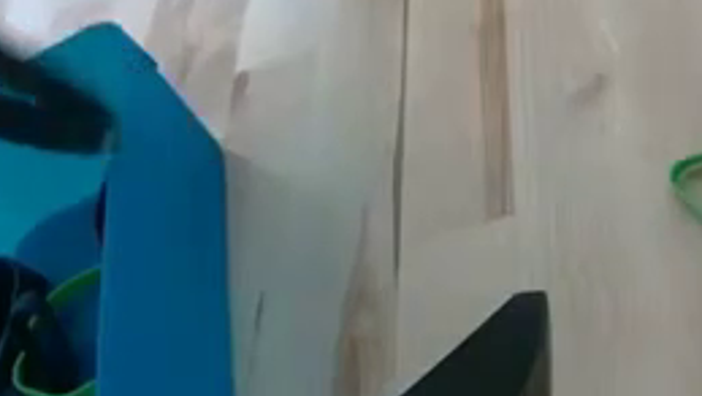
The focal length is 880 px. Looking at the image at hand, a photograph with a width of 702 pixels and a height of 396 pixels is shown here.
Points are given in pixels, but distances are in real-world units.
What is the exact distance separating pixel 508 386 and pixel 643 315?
0.609 feet

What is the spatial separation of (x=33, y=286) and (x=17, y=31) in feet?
0.67

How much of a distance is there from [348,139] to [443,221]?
64 mm

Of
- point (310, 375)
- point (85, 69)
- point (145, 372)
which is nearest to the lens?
point (145, 372)

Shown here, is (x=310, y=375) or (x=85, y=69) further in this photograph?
(x=85, y=69)

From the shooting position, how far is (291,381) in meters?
0.31

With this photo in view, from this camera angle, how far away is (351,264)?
32.2 centimetres

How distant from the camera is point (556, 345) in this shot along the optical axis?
0.26m

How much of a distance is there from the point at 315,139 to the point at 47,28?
229mm

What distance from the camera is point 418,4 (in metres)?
0.38

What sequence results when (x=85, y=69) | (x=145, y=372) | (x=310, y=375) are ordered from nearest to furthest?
(x=145, y=372)
(x=310, y=375)
(x=85, y=69)

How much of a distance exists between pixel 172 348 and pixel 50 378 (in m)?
0.08

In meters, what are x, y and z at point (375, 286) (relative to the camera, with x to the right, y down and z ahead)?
(0.009, 0.030, 0.311)

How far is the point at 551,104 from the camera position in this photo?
0.31 m

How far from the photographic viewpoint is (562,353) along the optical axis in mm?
258

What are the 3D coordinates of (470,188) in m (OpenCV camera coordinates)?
(0.042, -0.003, 0.310)

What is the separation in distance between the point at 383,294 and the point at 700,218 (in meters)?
0.11

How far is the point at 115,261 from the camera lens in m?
0.29

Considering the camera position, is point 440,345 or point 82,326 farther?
point 82,326

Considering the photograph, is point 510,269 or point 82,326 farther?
point 82,326

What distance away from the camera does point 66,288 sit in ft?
1.26

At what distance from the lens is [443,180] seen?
0.32 m

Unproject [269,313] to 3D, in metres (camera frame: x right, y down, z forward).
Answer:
(-0.027, 0.041, 0.331)
